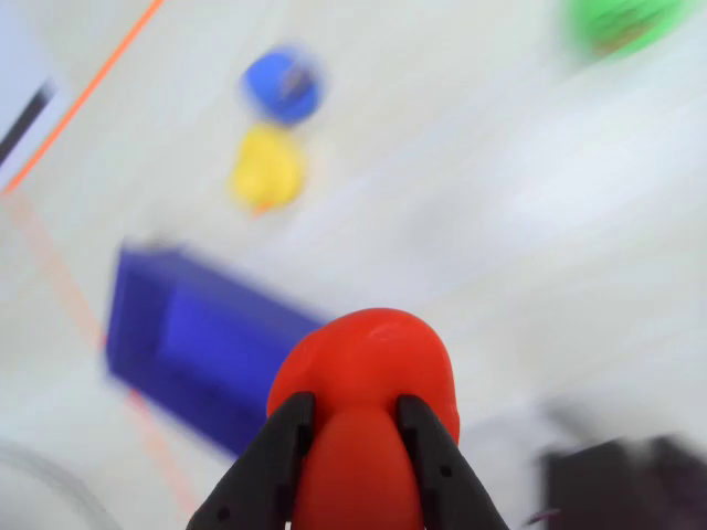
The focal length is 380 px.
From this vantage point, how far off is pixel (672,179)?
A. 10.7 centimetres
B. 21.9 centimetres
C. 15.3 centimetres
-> B
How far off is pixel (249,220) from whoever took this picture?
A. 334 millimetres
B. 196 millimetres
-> A
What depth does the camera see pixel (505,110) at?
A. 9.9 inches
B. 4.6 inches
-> A
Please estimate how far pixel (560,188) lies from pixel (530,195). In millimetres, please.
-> 17 millimetres.
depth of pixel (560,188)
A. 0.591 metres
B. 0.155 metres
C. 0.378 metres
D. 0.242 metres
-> D
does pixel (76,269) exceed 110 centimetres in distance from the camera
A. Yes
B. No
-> B
